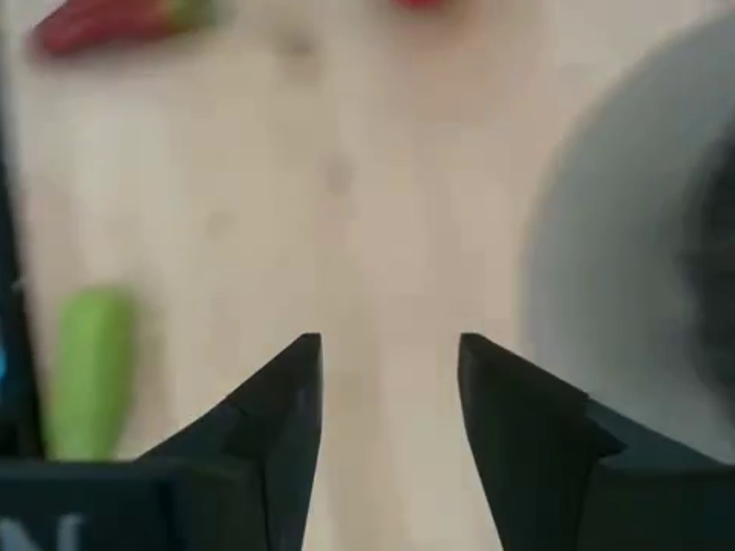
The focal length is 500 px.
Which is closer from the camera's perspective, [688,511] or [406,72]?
[688,511]

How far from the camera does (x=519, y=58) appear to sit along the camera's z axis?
12.43 inches

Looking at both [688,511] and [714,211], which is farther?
[714,211]

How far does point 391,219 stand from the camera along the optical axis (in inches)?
12.56

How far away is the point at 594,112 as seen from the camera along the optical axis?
311mm

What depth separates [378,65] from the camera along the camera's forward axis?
32.2 centimetres

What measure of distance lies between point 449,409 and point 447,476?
0.138 feet

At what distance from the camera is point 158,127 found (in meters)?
0.333

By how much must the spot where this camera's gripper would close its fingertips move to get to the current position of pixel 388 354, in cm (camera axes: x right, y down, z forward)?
(0.9, 3.2, 20.7)

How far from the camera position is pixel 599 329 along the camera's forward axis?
307 millimetres

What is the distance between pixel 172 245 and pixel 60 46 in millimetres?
157

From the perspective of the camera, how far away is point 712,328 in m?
0.301

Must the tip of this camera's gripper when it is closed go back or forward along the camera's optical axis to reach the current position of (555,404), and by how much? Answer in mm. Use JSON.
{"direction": "back", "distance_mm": 38}

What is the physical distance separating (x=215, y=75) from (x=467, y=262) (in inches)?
8.33

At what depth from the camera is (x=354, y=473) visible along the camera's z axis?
0.316 metres

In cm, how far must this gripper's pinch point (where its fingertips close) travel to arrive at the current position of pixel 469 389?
2.1

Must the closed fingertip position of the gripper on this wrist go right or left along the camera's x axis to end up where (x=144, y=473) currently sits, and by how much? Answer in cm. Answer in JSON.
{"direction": "left", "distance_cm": 2.1}

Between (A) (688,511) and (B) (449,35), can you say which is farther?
(B) (449,35)

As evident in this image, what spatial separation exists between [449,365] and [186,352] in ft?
0.572

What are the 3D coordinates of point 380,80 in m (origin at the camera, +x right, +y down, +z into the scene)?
(0.008, -0.128, 0.322)

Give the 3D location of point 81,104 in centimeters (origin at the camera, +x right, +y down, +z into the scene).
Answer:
(-20.4, -12.2, 33.7)

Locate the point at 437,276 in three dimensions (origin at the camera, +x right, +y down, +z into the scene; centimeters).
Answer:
(4.4, 0.0, 31.6)

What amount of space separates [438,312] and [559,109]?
0.485 feet

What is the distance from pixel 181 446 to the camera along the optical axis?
0.060 meters

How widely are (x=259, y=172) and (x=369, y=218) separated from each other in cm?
8.1
